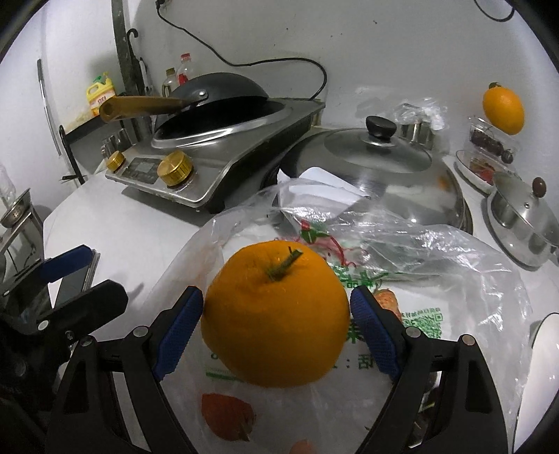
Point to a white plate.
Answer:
(545, 349)

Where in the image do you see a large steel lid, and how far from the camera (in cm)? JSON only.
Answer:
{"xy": [377, 164], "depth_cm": 22.2}

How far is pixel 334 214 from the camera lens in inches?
6.32

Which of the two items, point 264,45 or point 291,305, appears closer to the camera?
point 291,305

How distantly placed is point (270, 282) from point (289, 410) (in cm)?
10.4

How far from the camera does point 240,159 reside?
0.750ft

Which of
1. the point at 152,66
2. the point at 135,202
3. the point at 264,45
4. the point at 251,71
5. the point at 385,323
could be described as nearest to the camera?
the point at 385,323

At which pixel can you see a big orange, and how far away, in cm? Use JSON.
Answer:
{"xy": [273, 300], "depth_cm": 9.5}

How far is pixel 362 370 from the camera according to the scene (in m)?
0.127

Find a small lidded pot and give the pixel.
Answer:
(524,217)

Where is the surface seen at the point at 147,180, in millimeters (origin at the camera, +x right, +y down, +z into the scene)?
(-176, -65, 250)

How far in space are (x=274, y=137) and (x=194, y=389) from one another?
0.978 feet

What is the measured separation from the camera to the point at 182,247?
0.798 feet

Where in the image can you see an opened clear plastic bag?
(419, 251)

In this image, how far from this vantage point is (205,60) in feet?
1.750

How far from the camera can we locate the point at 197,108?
0.344 meters

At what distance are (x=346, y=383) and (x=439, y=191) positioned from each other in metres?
0.225

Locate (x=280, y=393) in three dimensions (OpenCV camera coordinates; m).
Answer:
(0.003, 0.119, 0.122)

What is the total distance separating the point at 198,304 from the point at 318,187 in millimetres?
123

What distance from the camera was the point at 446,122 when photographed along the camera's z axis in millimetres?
275

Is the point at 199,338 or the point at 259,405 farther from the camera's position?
the point at 199,338

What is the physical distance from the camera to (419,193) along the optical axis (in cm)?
19.9
